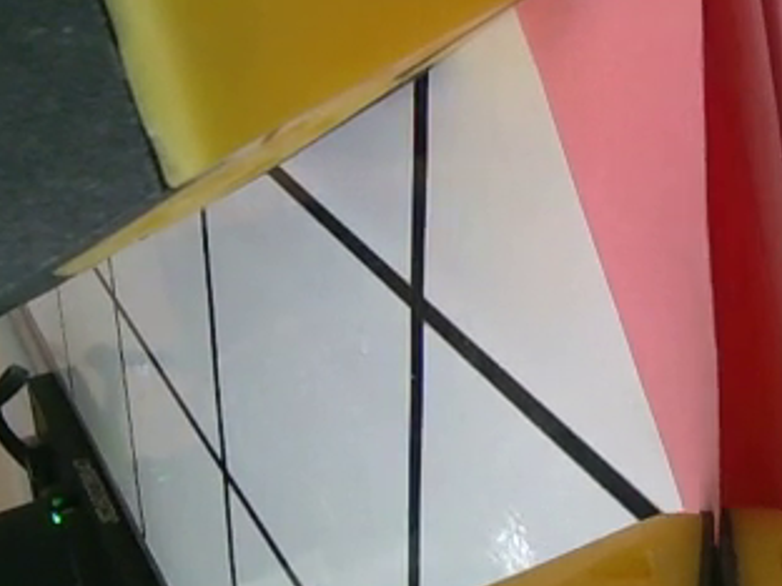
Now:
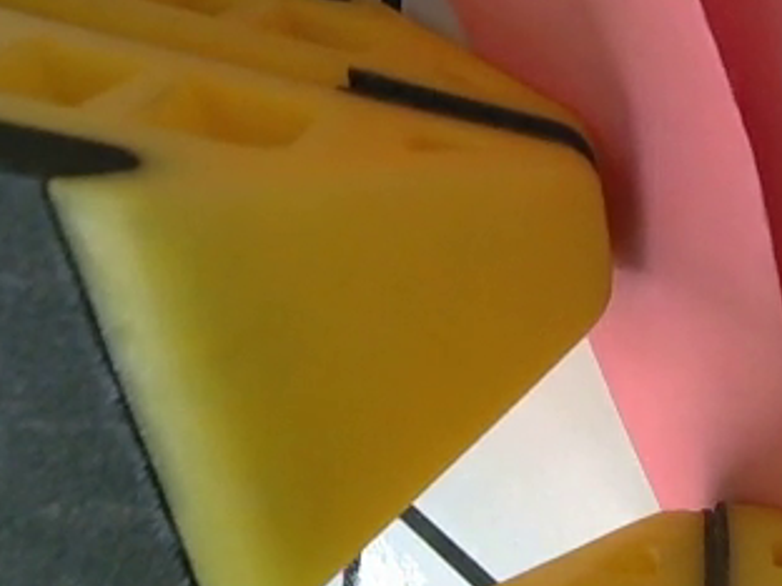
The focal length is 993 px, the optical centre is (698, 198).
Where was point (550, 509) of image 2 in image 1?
[572, 312]
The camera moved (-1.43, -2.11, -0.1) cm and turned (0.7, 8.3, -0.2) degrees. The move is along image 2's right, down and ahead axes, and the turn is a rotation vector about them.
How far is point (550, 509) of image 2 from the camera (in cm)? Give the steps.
In image 1: (572, 312)
Lens distortion: small
Corrected for the turn = (572, 312) rotated by (-0.7, -8.3, 0.2) degrees = (421, 327)
Disparity in y = 327 - 509 = -182 px
Pixels from centre = 327 - 198 = 129 px
Depth = (focal length · move down - pixels from centre · move ahead) / disparity = (993 · (-2.11) - 129 · (-0.1)) / (-182) = (-2095.23 - (-12.9)) / (-182) = -2082.33 / (-182) = 11.4 cm
